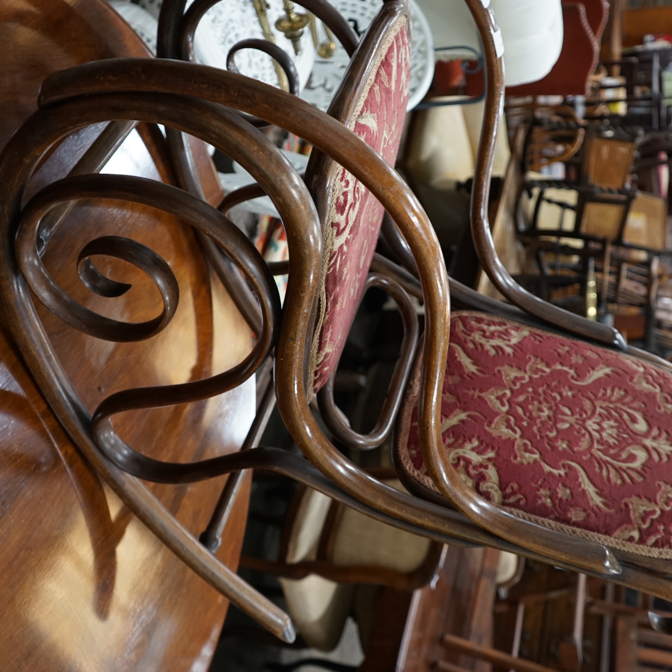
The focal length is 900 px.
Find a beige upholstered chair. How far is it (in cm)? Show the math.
Pixel: (344, 563)
Endpoints: (240, 565), (515, 556)
Apparent size = sqrt((515 - 240)^2 + (565 - 556)^2) = 275 px
Physical size: about 69.8 cm
Distance = focal length * physical size / apparent size = 900 * 69.8 / 275 = 228.4 cm
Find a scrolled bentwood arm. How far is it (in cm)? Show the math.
Pixel: (299, 318)
Endpoints: (141, 59), (665, 628)
Apparent size = sqrt((665 - 141)^2 + (628 - 59)^2) = 774 px
Physical size: about 86.4 cm
Distance = focal length * physical size / apparent size = 900 * 86.4 / 774 = 100.5 cm
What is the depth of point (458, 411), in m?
1.386
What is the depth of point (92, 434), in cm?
118.8
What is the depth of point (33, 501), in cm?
116.2
